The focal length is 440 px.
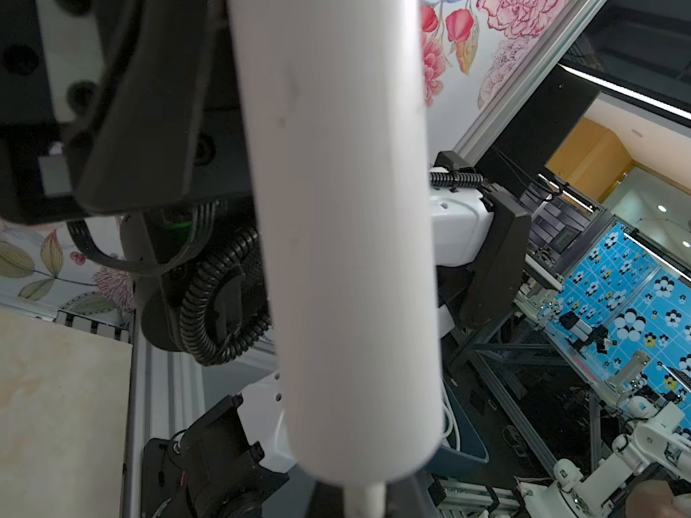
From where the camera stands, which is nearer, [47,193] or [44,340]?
[47,193]

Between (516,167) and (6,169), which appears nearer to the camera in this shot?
(6,169)

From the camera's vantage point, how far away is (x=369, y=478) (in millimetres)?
61

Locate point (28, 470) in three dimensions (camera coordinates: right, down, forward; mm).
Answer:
(-275, 170, 425)

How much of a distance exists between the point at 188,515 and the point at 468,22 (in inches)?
25.03

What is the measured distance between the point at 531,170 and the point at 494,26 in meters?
0.25

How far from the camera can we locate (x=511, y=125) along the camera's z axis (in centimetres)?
75.8

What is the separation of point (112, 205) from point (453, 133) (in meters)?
0.67

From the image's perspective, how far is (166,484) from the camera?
48.4cm

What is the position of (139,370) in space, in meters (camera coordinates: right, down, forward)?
(-0.251, 0.124, 0.576)

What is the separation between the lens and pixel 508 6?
605 millimetres

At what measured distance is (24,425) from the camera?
17.61 inches

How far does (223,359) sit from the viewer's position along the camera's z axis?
214mm

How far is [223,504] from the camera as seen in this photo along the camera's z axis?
0.38 m

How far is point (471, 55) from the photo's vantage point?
2.064 feet

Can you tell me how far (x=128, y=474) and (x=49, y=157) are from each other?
461 millimetres

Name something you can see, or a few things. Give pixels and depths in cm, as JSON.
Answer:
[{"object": "charging plug", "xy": [365, 515], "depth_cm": 7.3}]

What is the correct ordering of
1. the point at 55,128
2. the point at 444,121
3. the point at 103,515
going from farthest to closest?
the point at 444,121 > the point at 103,515 > the point at 55,128
